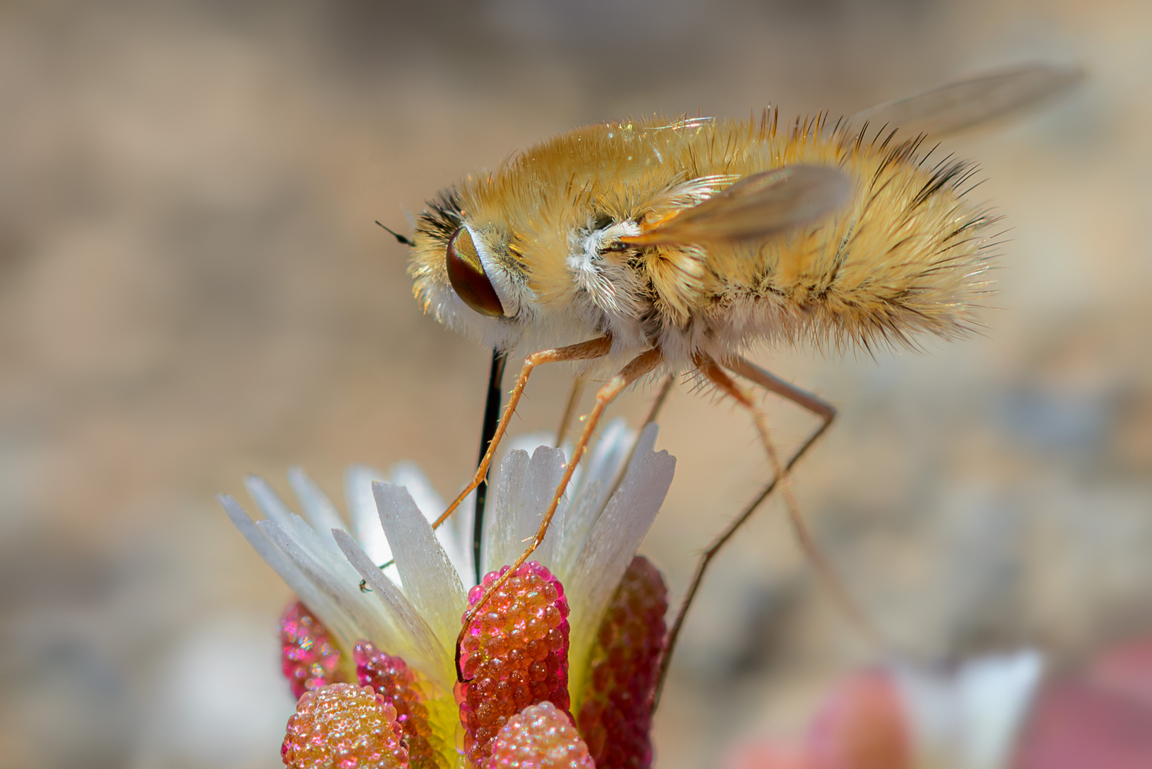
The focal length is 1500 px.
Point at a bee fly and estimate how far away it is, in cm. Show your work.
Location: (715, 254)
Opposite edges: (425, 309), (1075, 78)
Size in pixels = sqrt((1075 - 425)^2 + (309 - 78)^2) = 690 px
Real size: about 1.2 cm
Distance from the camera = focal length * real size / size in pixels = 1500 * 1.2 / 690 = 2.6 cm
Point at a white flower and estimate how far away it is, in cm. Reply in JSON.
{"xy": [445, 551], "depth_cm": 2.7}
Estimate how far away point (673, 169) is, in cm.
2.6
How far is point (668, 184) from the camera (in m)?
0.025
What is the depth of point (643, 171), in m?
0.026
